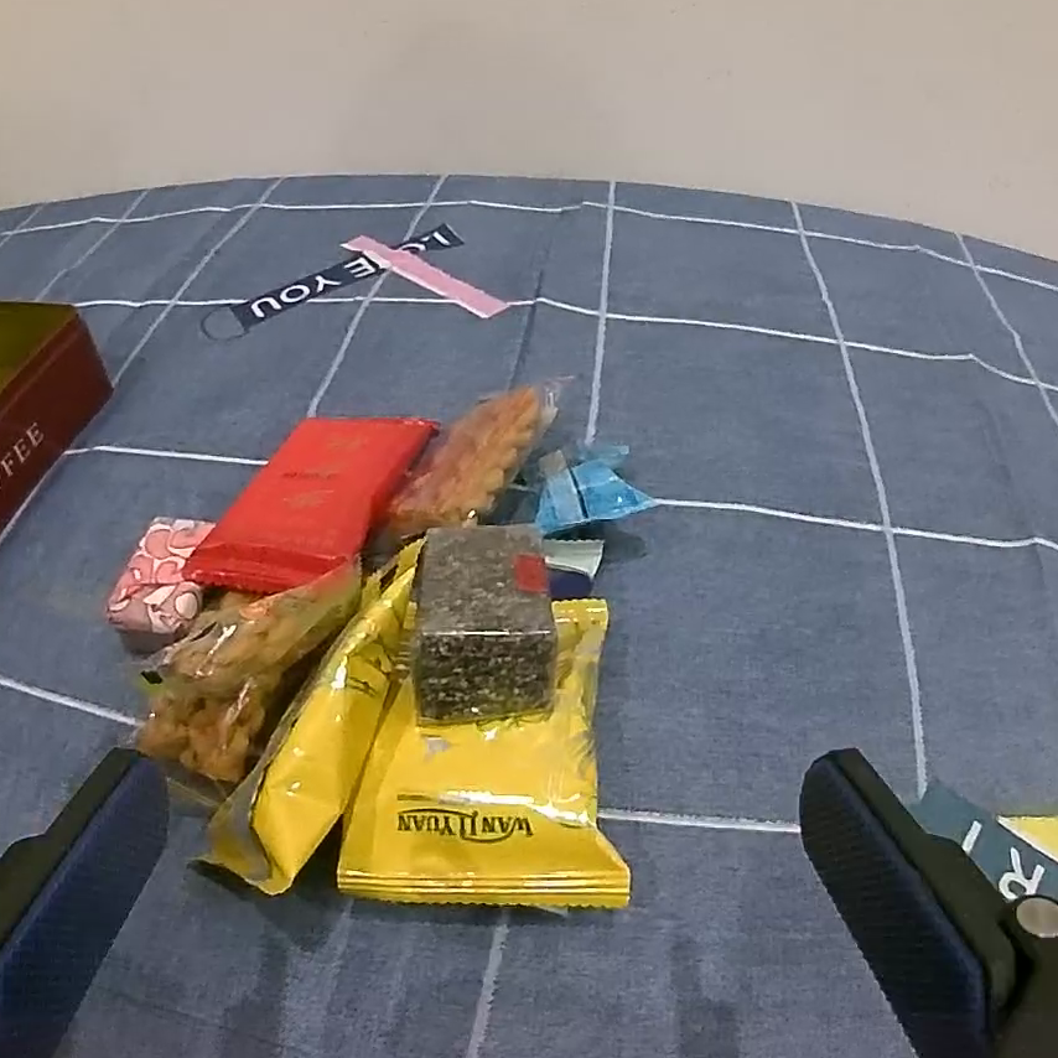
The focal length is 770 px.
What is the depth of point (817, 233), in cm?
43.0
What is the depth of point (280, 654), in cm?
21.4
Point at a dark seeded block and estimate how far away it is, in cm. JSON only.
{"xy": [483, 642], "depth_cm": 18.6}
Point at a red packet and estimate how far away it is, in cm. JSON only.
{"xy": [304, 518], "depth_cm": 25.9}
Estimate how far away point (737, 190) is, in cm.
46.6
